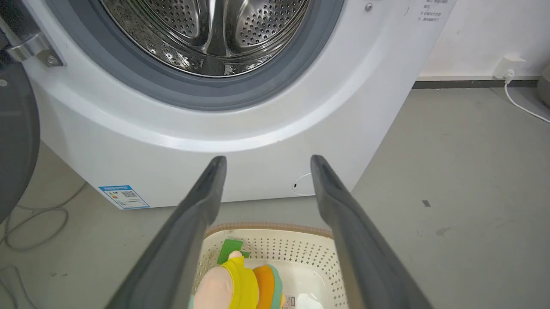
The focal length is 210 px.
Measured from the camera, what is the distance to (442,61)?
2.820 ft

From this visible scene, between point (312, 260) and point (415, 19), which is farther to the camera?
point (312, 260)

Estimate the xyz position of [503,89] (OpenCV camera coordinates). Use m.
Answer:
(1.136, -0.294, 0.967)

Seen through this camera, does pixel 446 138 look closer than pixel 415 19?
No

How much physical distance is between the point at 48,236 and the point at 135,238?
0.242 m

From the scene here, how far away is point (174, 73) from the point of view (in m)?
0.369

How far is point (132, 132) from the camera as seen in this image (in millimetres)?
349

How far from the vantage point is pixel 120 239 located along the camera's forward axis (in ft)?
1.678

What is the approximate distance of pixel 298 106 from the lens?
356mm

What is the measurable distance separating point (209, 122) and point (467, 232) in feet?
2.257

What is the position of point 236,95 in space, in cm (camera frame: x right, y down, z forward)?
(-5.7, -8.5, 33.3)

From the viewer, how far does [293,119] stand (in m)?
0.375

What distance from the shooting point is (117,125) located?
0.337 m

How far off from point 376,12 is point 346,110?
0.140m

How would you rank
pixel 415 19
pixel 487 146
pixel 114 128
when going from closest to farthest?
pixel 415 19 → pixel 114 128 → pixel 487 146

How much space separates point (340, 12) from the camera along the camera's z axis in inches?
10.10

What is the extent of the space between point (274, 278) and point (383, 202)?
373 mm

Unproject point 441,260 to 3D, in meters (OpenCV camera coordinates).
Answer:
(0.400, 0.264, 0.479)

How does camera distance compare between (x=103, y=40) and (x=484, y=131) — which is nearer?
(x=103, y=40)

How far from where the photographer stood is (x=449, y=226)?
535mm

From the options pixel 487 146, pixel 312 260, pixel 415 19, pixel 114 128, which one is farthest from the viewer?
pixel 487 146

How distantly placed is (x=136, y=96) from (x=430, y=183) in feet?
2.544

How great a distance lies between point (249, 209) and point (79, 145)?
0.383 meters
